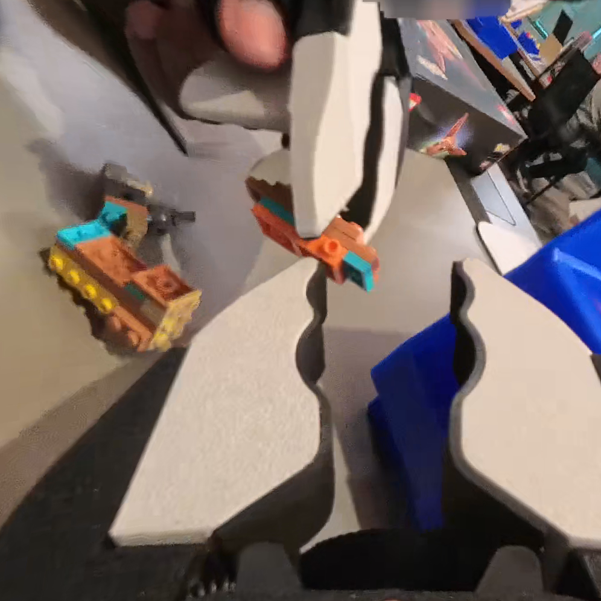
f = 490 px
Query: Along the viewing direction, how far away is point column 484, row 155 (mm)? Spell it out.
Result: Five hundred seventy millimetres
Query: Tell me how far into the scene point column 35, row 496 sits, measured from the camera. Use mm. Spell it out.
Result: Seventy-four millimetres
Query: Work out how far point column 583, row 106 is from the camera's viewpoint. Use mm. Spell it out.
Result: Three thousand three hundred forty-five millimetres
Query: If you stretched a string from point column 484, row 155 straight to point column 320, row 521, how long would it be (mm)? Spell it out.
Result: Five hundred eighty-three millimetres
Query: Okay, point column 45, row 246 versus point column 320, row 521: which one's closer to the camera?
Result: Point column 320, row 521
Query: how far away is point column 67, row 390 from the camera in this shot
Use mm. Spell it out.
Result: One hundred eighty millimetres
